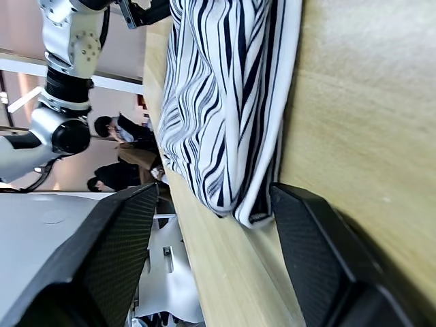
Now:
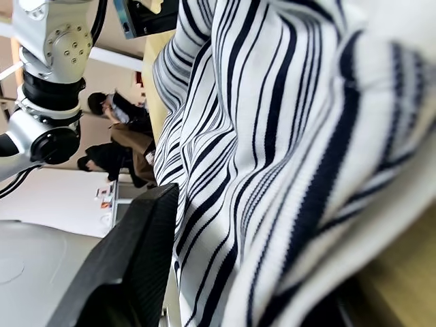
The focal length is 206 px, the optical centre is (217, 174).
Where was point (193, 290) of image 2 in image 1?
moved
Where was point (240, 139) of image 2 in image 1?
moved
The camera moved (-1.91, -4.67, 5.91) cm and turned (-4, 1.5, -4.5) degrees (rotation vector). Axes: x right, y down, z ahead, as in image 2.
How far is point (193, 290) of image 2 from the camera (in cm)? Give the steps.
In image 1: it moved, so can't triangulate
Depth by eye: about 8.7 cm
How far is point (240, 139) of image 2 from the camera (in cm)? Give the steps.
In image 1: it moved, so can't triangulate
Depth by eye: about 8.4 cm
